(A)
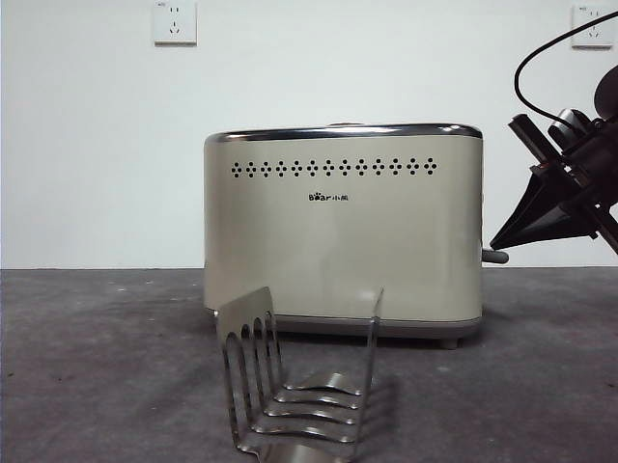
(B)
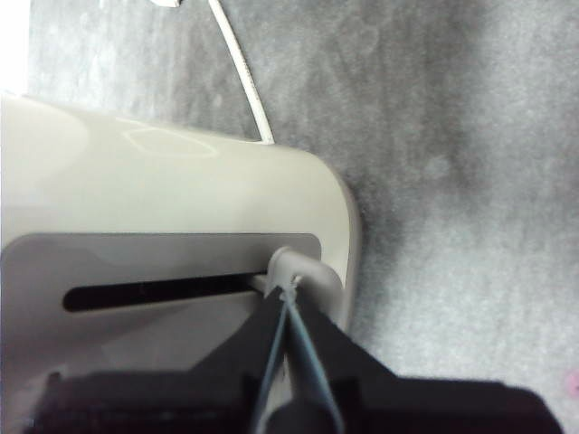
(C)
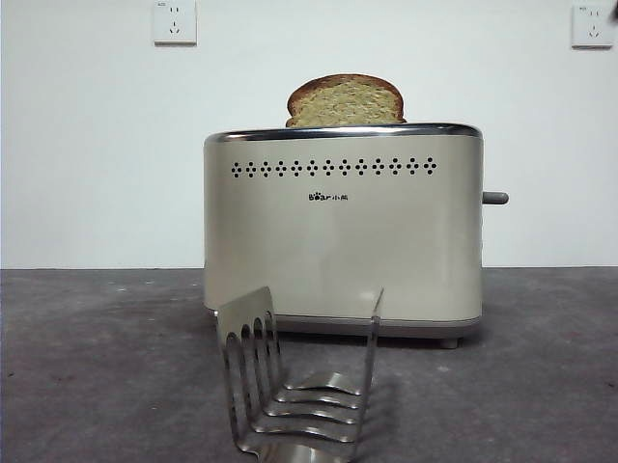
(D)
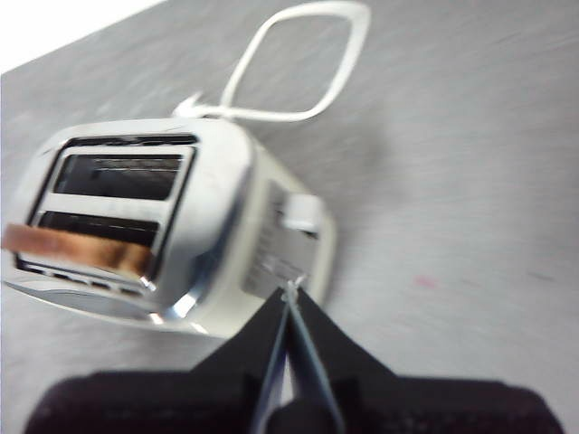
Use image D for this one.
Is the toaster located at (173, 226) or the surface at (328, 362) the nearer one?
the surface at (328, 362)

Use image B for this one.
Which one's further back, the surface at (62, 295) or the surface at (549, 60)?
the surface at (549, 60)

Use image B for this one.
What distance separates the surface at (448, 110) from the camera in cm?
16.9 centimeters

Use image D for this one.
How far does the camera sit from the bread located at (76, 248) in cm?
28.3 centimeters

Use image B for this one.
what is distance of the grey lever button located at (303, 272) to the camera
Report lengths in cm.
13.4 centimeters

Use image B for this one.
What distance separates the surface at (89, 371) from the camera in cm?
10.7 centimeters

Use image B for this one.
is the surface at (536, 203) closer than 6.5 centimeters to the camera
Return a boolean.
false

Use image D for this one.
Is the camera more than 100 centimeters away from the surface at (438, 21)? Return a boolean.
false

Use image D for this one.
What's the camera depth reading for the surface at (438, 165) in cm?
40.2 centimeters

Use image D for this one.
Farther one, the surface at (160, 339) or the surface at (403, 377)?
the surface at (160, 339)

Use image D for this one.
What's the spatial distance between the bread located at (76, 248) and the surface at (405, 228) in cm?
28.1 centimeters

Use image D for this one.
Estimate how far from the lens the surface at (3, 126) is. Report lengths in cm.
80.3 centimeters

